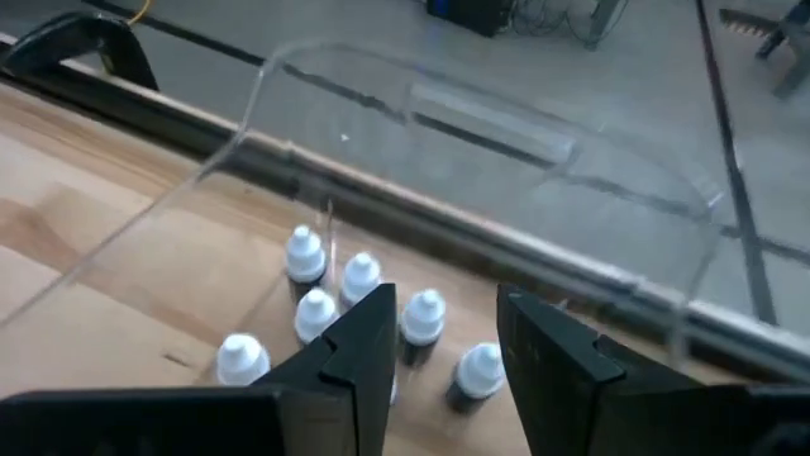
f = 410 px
In the camera's image, would moving the white-capped dropper bottle at column 317, row 312 straight to the left head it toward the small bottle at column 476, row 384?
1) no
2) yes
Answer: 1)
If the gripper swept sideways toward the white-capped dropper bottle at column 317, row 312, which of its sides, left or right, would the gripper reach first, as seen from the camera?
1) right
2) left
Answer: 1)
To crop the white-capped dropper bottle at column 317, row 312 out of the photo while keeping the small bottle at column 476, row 384, which edge should you trim from: top or bottom?
1) top
2) bottom
Answer: 1)
